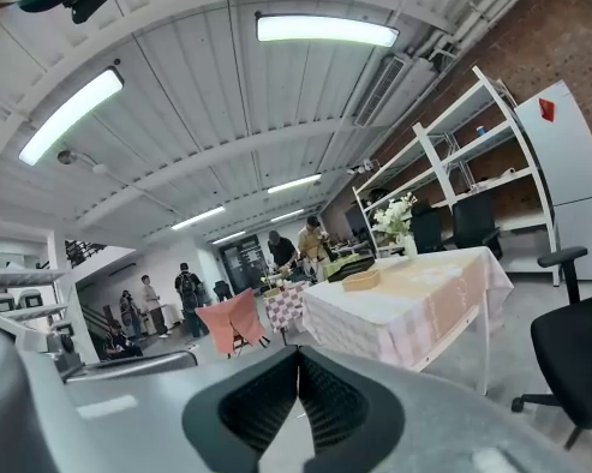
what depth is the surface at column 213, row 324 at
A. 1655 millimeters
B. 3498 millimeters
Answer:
A
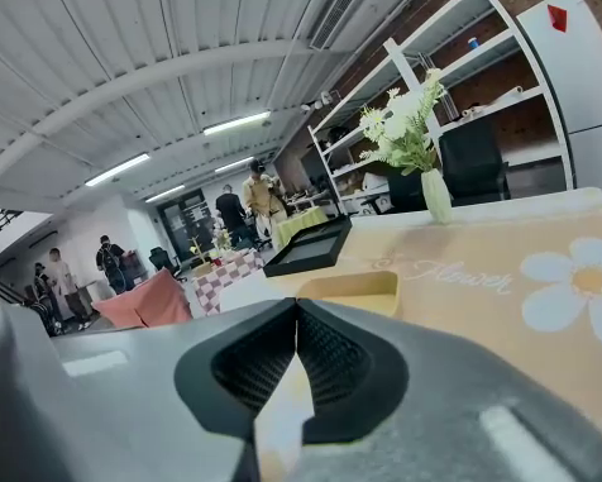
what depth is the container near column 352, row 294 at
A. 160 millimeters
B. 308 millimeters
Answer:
B
